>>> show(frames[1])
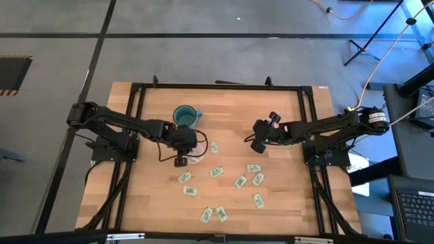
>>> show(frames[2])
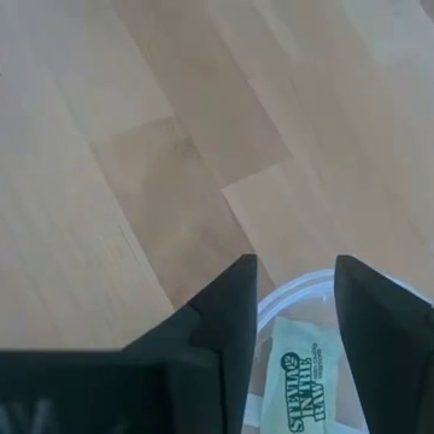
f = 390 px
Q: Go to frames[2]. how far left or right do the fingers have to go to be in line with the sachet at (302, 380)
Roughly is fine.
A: I'd say 1 centimetre to the right.
